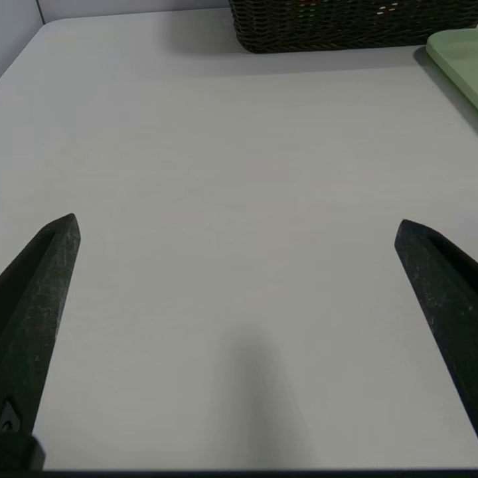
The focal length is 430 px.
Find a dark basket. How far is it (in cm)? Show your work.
Location: (281, 25)
Endpoints: (234, 26), (472, 26)
Apparent span = 472 - 234 = 238 px
Real span: about 23.0 cm
Distance = focal length * real span / apparent span = 430 * 23.0 / 238 = 41.6 cm
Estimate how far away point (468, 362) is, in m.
0.088
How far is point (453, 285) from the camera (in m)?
0.093
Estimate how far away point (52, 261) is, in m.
0.099
